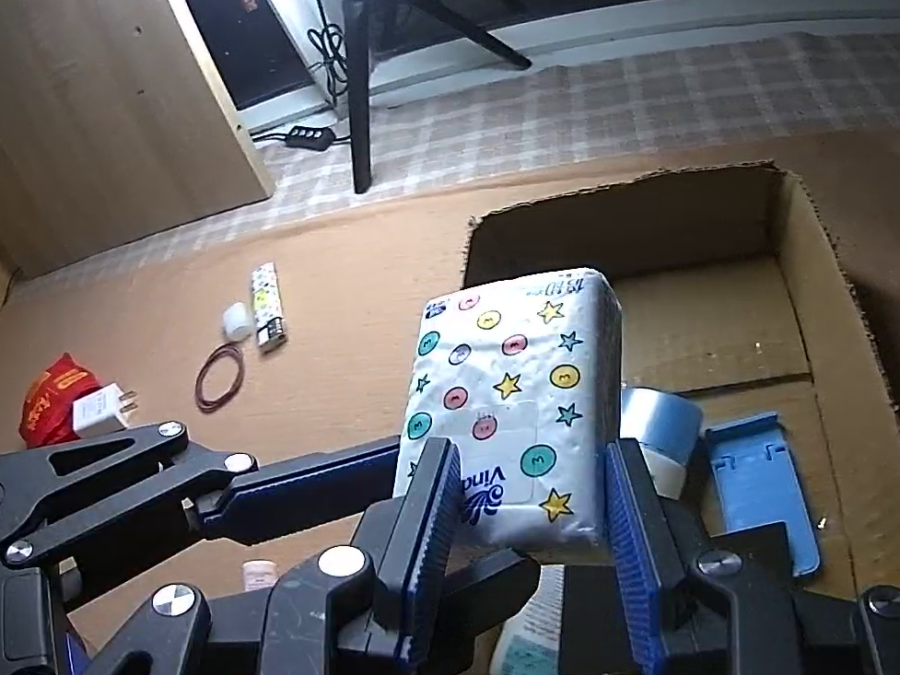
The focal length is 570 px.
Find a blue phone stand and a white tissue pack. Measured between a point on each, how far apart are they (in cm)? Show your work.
Blue phone stand: at (765, 488), depth ≈ 22.3 cm
White tissue pack: at (516, 406), depth ≈ 13.0 cm
Offset in the image plane ≈ 11.9 cm
Depth offset = 22.3 - 13.0 = 9.3 cm
Straight-line distance = √(offset in the image plane² + depth offset²) = √(11.9² + 9.3²) = 15.1 cm
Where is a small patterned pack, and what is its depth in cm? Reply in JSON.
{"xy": [269, 304], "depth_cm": 38.8}
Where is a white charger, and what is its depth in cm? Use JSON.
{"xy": [101, 409], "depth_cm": 36.2}
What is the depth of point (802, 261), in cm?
25.2
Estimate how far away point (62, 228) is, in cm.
54.6
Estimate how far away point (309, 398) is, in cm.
33.9
